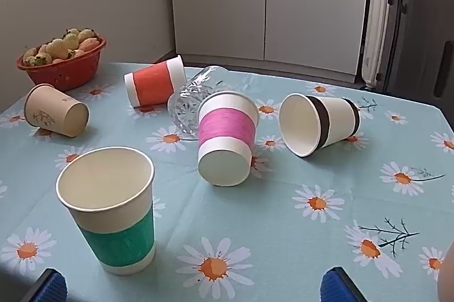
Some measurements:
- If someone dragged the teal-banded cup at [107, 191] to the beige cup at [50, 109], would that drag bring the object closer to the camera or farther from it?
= farther
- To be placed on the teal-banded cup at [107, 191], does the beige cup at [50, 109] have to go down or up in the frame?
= down
